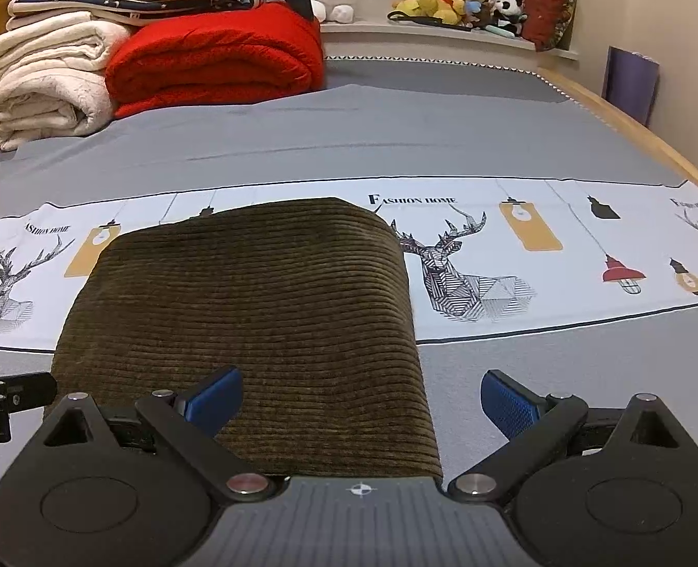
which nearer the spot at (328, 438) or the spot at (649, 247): The spot at (328, 438).
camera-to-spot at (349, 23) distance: 125.3 cm.
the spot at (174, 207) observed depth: 55.8 cm.
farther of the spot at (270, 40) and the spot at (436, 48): The spot at (436, 48).
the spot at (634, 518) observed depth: 4.0 cm.
